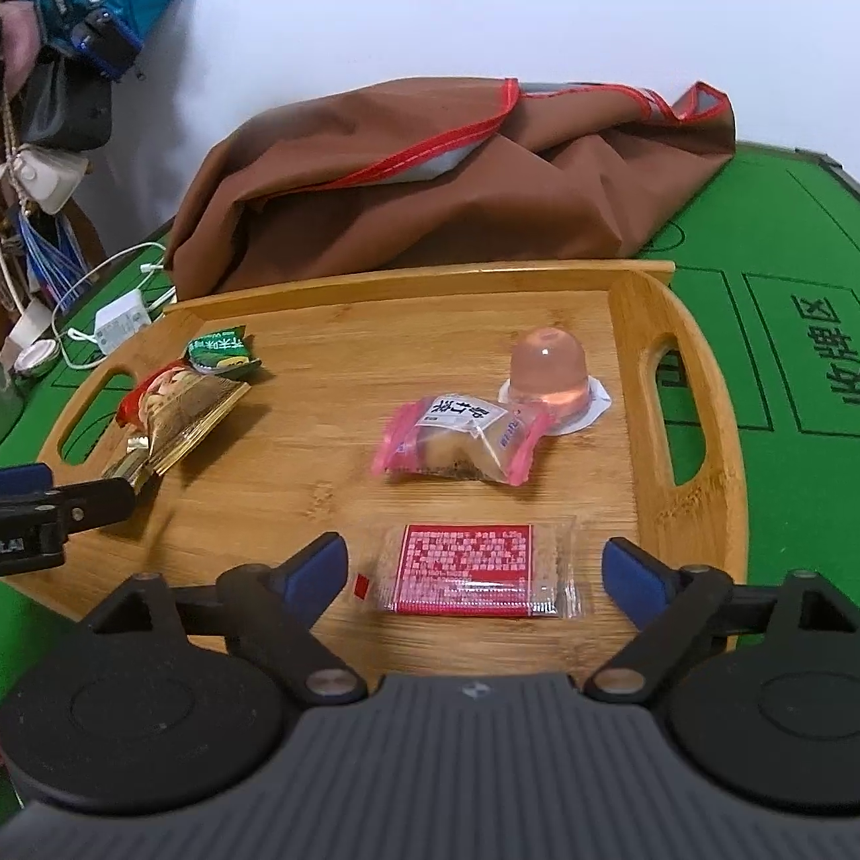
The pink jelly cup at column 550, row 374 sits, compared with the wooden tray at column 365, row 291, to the right in the photo.
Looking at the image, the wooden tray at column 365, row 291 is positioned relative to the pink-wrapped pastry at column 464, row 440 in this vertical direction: up.
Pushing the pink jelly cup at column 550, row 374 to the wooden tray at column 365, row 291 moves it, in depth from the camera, farther
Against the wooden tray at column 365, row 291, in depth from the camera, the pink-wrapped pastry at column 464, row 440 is closer.
